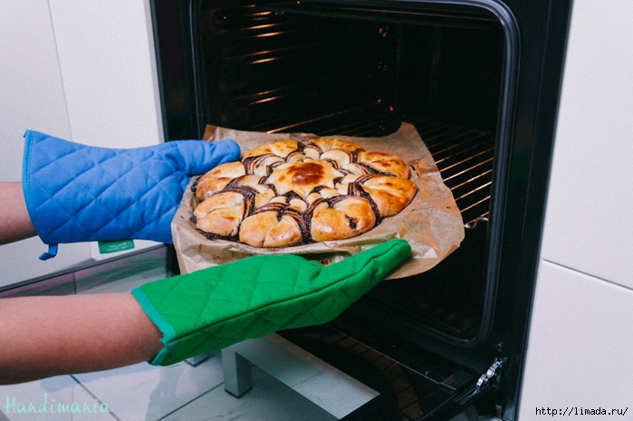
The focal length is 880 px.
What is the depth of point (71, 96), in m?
1.461
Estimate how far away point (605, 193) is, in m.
0.875
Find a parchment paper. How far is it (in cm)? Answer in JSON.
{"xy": [410, 224], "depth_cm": 109.8}
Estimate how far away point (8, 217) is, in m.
1.119
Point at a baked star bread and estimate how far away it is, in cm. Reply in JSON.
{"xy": [301, 193], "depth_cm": 118.5}
